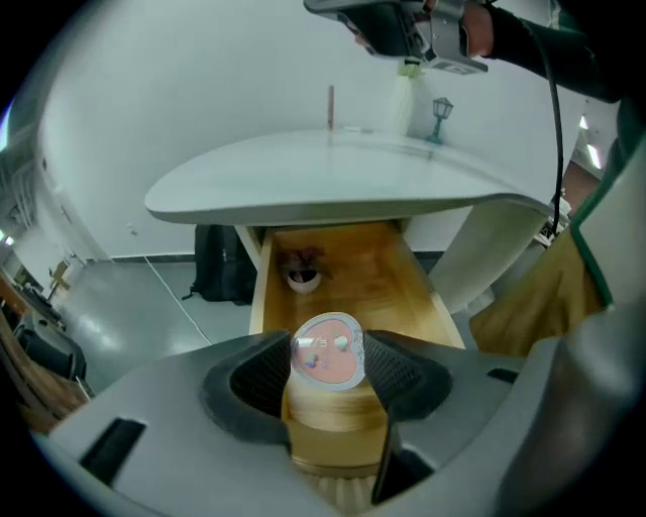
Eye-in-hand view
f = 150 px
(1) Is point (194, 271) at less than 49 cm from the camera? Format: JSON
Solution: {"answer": false}
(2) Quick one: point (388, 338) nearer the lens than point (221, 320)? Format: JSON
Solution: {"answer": true}
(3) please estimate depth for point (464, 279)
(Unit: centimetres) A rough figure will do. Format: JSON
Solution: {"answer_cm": 56}
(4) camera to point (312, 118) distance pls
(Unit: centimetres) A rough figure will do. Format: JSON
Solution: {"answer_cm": 45}
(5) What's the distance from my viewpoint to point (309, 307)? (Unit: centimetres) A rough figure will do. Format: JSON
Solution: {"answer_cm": 26}
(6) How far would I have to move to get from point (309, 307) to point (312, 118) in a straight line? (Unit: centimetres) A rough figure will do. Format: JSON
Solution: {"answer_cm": 64}
